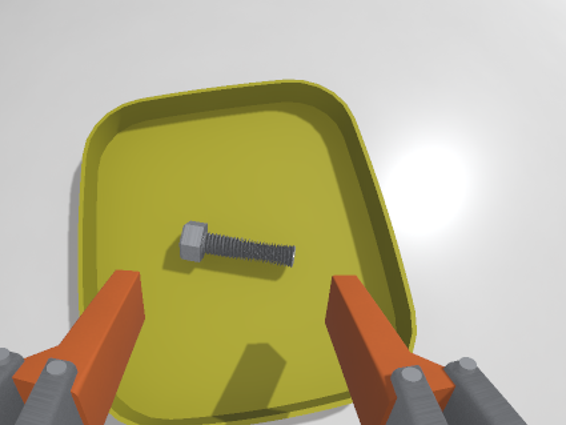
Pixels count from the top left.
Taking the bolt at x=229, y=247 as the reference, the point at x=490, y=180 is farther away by 1.8 inches.
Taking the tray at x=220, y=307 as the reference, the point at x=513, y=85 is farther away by 3.2 inches.
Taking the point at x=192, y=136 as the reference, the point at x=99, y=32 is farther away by 1.2 inches.
